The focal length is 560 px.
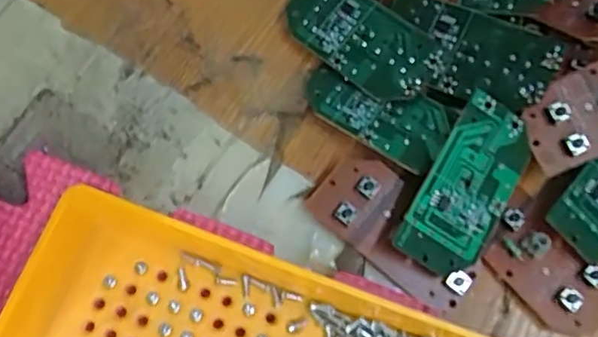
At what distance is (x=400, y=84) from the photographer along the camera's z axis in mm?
202

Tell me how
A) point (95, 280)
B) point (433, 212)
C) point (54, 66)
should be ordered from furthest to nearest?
point (54, 66), point (433, 212), point (95, 280)

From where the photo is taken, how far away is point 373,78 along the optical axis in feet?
0.67

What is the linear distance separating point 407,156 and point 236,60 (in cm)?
7.4

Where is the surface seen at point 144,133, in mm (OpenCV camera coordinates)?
(-57, -13, 202)

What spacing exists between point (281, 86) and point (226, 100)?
0.02m

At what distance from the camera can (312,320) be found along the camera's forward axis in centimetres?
16.5

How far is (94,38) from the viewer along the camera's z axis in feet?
0.70

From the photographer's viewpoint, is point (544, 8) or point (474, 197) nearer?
point (474, 197)

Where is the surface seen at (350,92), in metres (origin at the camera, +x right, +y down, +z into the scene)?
(0.019, -0.028, 0.206)

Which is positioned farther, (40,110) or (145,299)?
(40,110)

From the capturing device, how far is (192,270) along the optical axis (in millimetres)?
167

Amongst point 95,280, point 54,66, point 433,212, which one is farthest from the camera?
point 54,66

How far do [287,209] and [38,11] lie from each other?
127 mm

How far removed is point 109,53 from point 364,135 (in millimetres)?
102

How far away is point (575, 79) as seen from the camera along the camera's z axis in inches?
7.84

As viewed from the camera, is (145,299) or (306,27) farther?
(306,27)

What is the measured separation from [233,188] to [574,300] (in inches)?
4.64

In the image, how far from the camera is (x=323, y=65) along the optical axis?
21.1 centimetres

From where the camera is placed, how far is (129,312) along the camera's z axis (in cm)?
16.3

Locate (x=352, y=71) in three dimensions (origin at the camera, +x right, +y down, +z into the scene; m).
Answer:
(0.020, -0.035, 0.206)

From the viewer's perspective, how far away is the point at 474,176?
18.9 cm

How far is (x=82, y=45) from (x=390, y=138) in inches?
4.79
